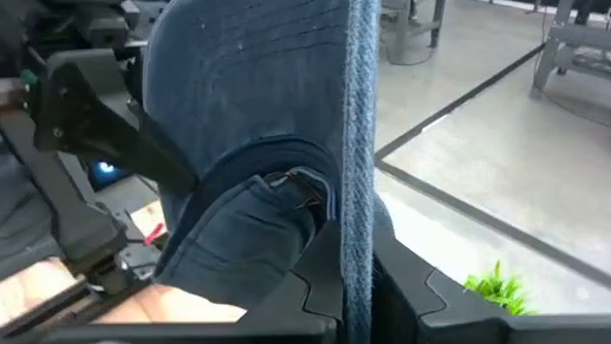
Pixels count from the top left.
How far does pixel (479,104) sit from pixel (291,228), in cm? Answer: 287.7
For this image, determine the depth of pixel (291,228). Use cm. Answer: 17.6
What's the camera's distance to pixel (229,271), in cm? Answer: 19.2
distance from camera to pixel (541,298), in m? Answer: 1.484
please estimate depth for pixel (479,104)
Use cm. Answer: 271.4
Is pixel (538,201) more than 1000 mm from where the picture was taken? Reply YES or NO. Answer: YES
